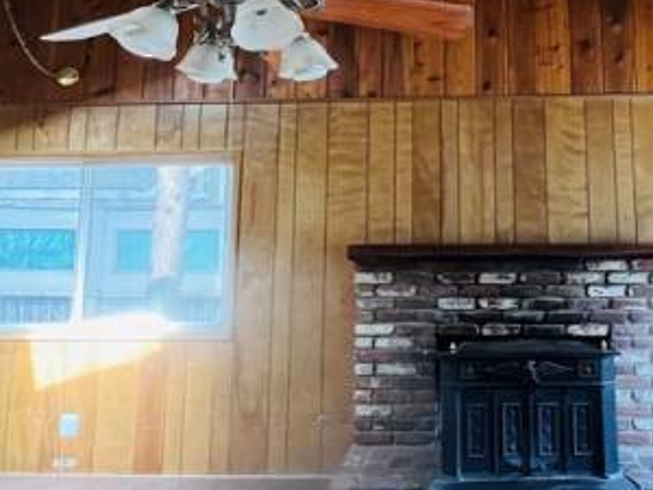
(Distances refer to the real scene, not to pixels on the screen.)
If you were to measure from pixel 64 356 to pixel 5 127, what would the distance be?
4.87 feet

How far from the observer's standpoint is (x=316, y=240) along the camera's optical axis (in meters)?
4.15

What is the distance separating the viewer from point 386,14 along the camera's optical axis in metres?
2.42

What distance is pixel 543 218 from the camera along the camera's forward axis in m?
3.79

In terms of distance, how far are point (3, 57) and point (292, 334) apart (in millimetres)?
2568

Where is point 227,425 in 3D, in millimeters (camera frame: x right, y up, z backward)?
(-501, -1017, -4303)

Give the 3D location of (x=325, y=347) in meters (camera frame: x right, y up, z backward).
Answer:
(0.05, -0.57, -4.14)

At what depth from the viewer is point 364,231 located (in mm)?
4070

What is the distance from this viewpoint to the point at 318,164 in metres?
4.16

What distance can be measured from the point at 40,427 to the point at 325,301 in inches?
72.4

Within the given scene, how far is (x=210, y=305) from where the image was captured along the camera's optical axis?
14.5 ft

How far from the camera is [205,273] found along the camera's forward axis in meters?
4.42

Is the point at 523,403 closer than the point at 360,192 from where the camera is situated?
Yes

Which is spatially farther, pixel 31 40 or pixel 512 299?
pixel 31 40

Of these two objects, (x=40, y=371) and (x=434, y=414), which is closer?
(x=434, y=414)

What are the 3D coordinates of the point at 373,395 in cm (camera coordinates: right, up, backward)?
(31, -80, -383)

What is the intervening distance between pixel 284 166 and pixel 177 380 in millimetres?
1399

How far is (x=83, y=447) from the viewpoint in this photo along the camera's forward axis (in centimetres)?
452

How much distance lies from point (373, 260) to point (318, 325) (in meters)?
0.60

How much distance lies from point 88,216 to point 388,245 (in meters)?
1.96

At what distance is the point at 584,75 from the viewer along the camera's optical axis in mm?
3699
